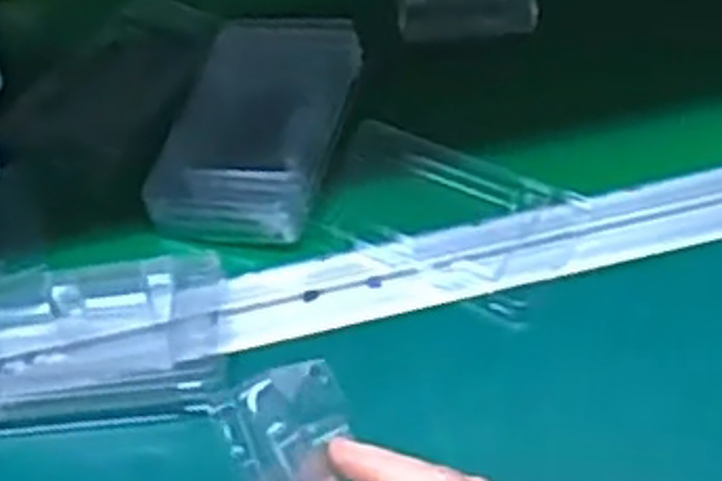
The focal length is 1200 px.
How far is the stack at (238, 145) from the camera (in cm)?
58.9
